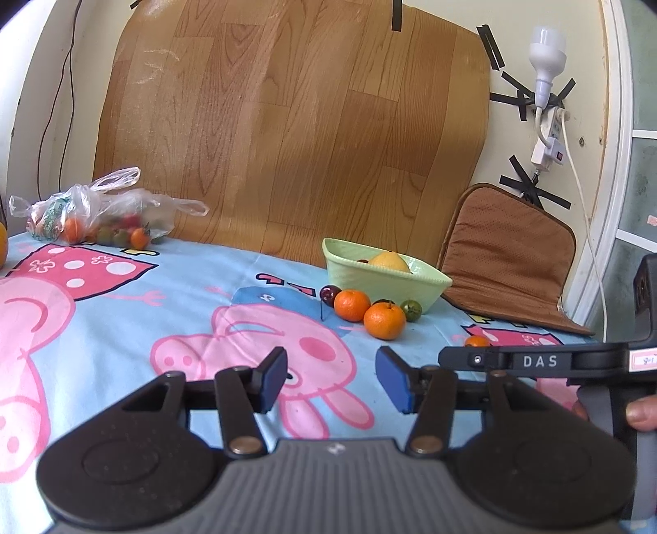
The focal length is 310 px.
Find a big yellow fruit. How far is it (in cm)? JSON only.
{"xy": [389, 256], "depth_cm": 41.2}
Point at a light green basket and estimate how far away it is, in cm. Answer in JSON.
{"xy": [425, 282], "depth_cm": 36.1}
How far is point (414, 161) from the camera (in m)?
0.497
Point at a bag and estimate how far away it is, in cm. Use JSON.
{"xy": [133, 217], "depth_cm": 36.1}
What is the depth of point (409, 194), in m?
0.530
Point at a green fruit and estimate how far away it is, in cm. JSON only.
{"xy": [414, 308], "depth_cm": 34.9}
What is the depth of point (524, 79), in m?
0.457
